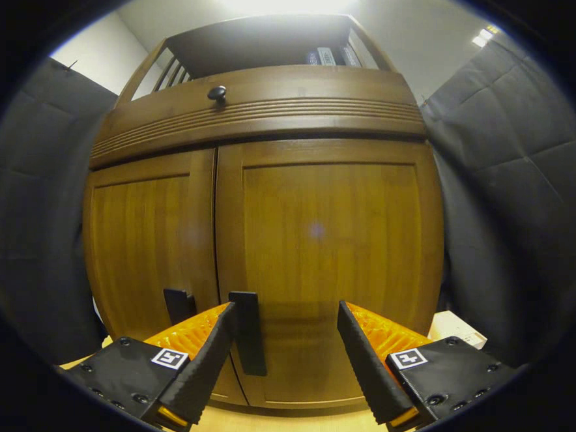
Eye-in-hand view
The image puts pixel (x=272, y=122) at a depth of 22.3 centimeters.
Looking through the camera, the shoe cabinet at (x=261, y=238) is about 21.4 centimeters away.
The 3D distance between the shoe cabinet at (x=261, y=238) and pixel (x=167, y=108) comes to 26.5 centimeters.
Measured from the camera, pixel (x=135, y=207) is 22.7 centimeters away.
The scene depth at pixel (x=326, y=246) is 21.1 centimeters.
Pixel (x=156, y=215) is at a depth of 22.3 centimeters.
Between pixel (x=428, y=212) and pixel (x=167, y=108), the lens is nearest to pixel (x=428, y=212).
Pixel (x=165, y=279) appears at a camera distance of 21.7 centimeters.
